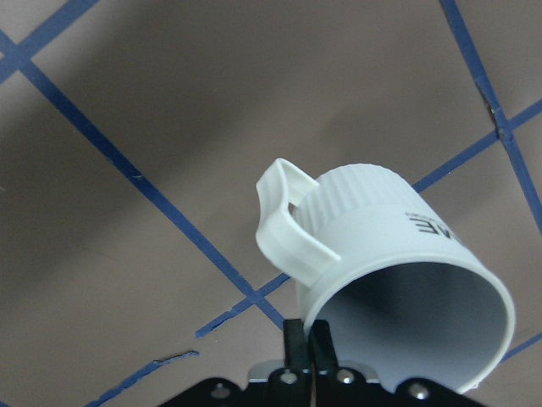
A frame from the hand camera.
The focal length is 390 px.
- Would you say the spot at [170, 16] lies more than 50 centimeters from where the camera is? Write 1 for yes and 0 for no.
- 0
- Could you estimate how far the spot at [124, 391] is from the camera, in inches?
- Its depth is about 14.1 inches.
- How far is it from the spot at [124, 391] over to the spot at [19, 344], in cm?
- Close to 9.8 centimeters.
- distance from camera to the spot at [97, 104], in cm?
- It's about 25.3 centimeters away.
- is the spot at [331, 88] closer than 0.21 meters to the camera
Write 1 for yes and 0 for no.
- 0
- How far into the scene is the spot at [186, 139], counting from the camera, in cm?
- I'd estimate 27.1 centimeters.
